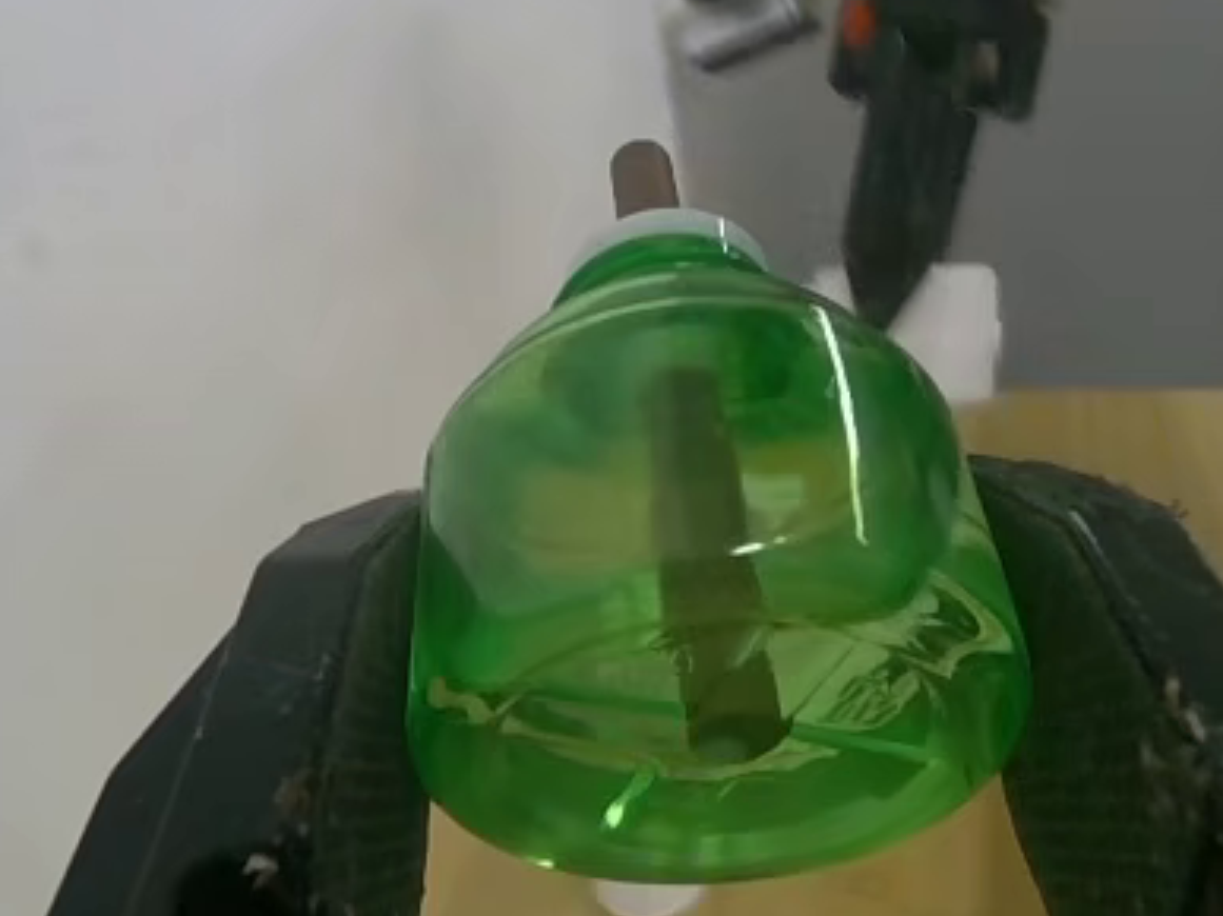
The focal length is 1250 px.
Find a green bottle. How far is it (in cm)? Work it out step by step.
Pixel: (797, 661)
Opposite edges: (425, 546), (990, 546)
Apparent span = 990 - 425 = 565 px
Real span: about 4.0 cm
Depth = focal length * real span / apparent span = 1250 * 4.0 / 565 = 8.8 cm
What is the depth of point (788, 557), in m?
0.080
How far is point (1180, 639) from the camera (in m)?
0.072
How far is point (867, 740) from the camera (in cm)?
8.4
